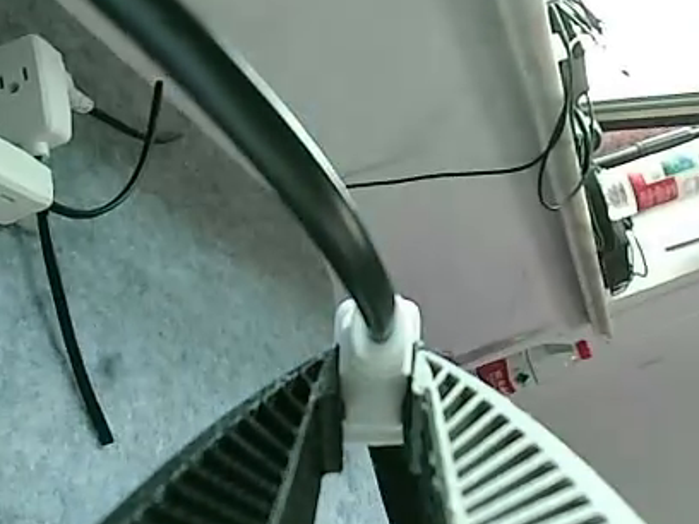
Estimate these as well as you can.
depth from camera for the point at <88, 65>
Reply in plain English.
The range from the camera to the point at <88, 65> is 454 millimeters.
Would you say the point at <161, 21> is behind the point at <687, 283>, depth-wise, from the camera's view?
Nope.
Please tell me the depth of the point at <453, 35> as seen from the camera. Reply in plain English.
In this image, the depth of the point at <453, 35> is roughly 555 millimeters.
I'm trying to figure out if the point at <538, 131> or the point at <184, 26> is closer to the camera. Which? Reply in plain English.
Of the point at <538, 131> and the point at <184, 26>, the one in front from the camera's view is the point at <184, 26>.
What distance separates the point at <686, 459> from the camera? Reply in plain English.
The distance between the lens and the point at <686, 459> is 2319 millimeters.
